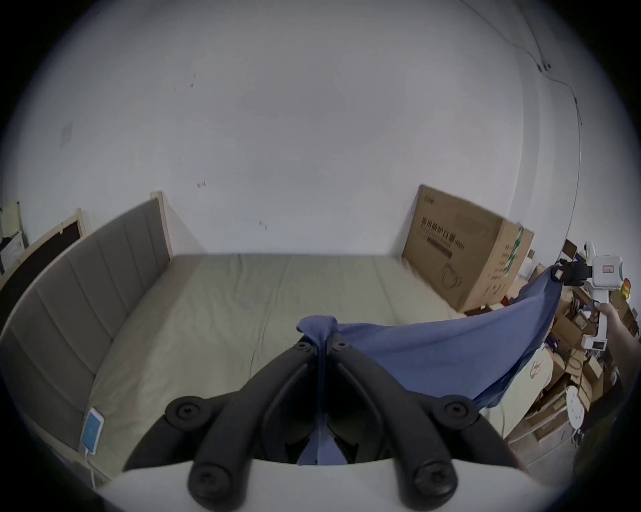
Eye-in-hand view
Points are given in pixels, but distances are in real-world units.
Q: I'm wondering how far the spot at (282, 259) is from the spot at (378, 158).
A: Roughly 0.770 m
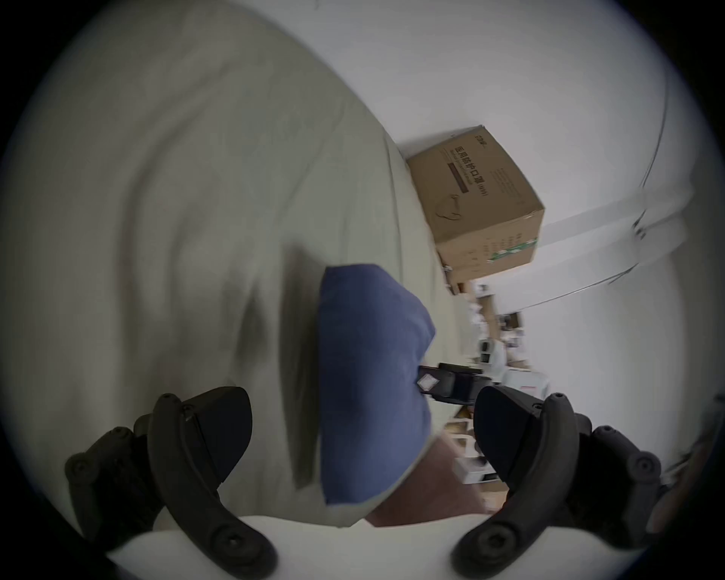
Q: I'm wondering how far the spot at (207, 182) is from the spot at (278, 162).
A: Roughly 0.080 m
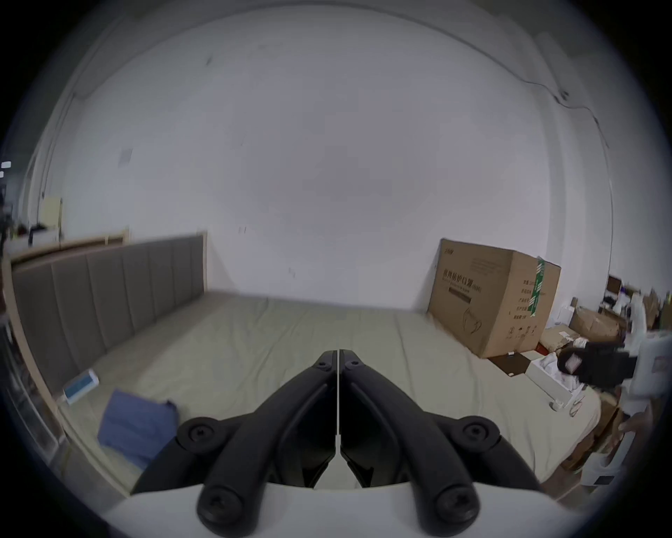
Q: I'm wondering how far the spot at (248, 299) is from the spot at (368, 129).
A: Roughly 1.267 m
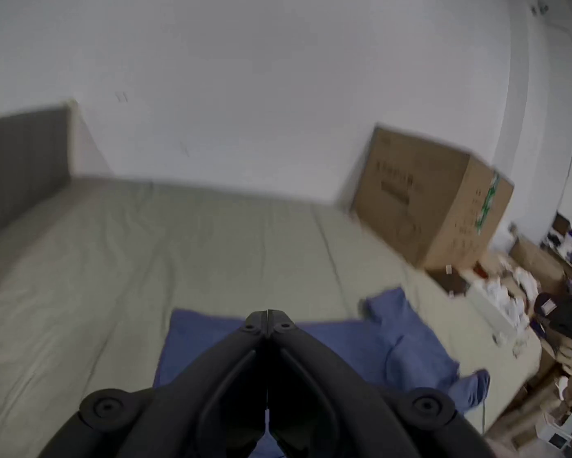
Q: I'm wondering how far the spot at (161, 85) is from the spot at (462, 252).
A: Roughly 1.490 m
